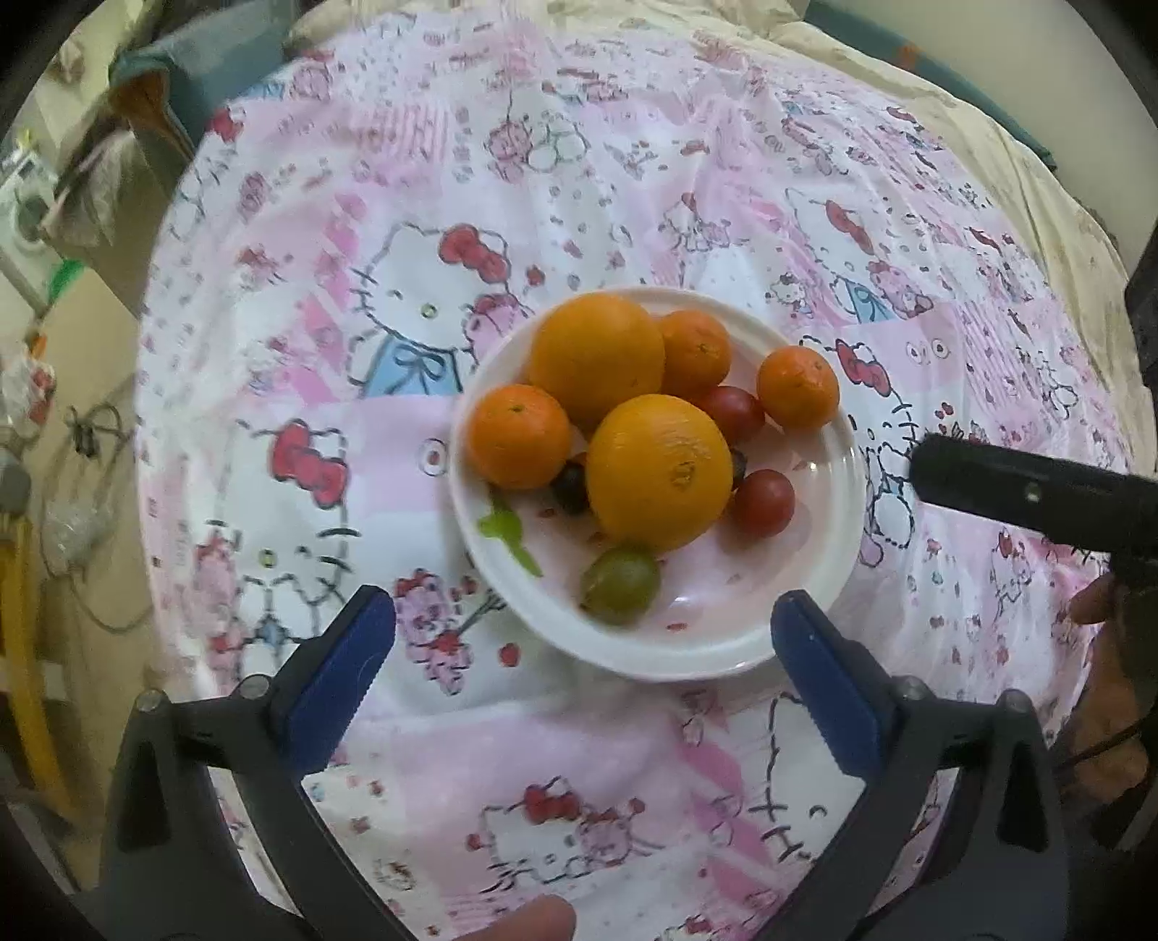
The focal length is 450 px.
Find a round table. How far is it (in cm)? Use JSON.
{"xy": [305, 305], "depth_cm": 20.4}
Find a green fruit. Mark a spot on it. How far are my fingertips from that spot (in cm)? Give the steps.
Where the fingertips would meet: at (580, 580), depth ≈ 13.1 cm
Green fruit: at (621, 574), depth ≈ 16.7 cm
Ahead = object depth − fingertip depth = 16.7 − 13.1 = 3.6 cm
Right of the fingertips ≈ 1.6 cm
Down from the fingertips ≈ 0.7 cm
Distance = √(ahead² + right² + down²) = √(3.6² + 1.6² + 0.7²) = 4.0 cm
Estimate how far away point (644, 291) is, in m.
0.227
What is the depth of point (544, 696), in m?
0.168
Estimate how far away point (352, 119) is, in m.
0.267
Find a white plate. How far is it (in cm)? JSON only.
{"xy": [761, 630], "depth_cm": 16.6}
